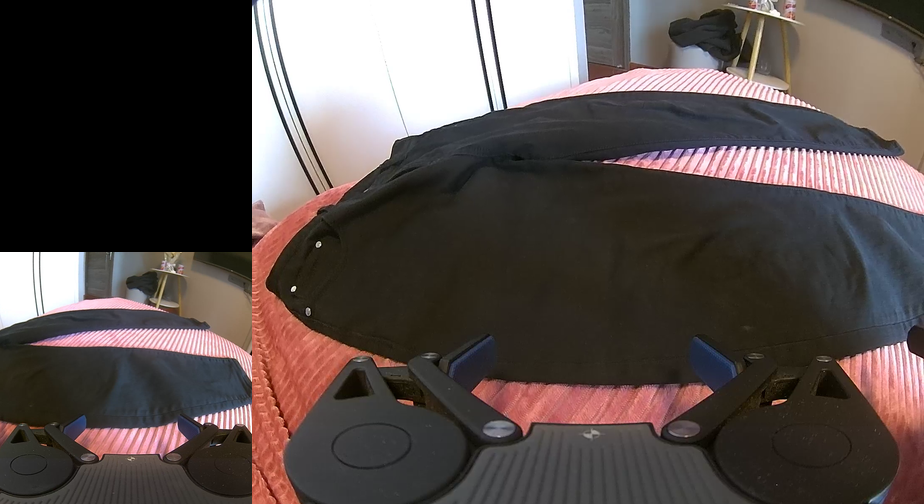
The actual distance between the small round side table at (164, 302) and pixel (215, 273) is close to 32 inches.
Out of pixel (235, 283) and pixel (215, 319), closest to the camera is pixel (235, 283).
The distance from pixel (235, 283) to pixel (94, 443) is 77 inches.
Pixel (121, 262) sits 77 inches from the camera.
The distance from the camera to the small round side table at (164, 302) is 64 inches.
